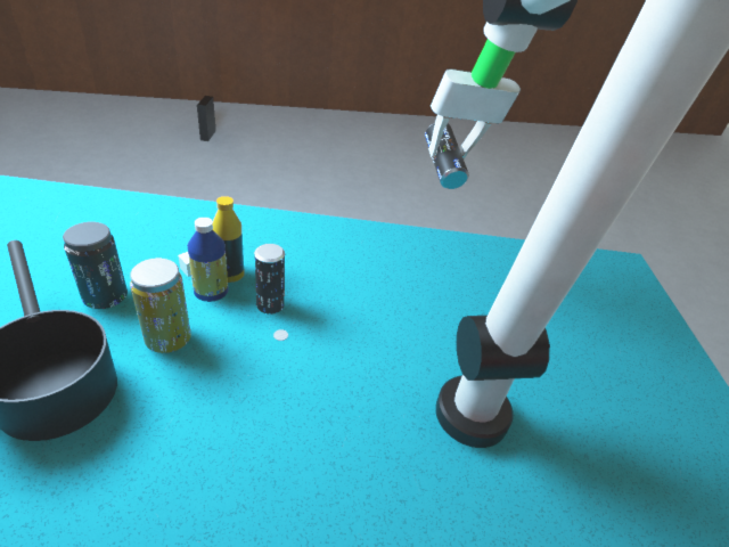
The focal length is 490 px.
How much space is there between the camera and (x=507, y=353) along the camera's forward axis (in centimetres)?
64.9

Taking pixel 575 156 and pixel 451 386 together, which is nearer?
pixel 575 156

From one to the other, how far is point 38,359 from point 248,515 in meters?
0.439

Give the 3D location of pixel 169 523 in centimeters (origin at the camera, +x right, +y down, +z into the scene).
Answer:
(-25.0, 31.9, 62.1)

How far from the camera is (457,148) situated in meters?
0.892

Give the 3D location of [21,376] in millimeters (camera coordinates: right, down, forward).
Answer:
(-535, 161, 758)

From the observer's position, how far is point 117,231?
3.517 feet

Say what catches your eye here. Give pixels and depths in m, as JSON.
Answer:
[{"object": "jar", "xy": [95, 264], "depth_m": 0.824}, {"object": "can", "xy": [448, 158], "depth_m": 0.872}, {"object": "bottle", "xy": [207, 262], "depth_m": 0.878}]

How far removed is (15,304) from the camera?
87.5cm

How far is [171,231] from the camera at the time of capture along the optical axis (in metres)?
1.094

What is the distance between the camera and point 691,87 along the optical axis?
1.257 feet

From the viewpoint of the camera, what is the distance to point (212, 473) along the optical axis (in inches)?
26.68

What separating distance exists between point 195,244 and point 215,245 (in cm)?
3.5

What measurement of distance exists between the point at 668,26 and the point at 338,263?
2.570 ft

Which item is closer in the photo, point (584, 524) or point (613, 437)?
point (584, 524)

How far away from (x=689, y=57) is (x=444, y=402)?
1.842ft

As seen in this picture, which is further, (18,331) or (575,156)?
(18,331)

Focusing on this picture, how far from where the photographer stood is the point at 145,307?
75.6 centimetres
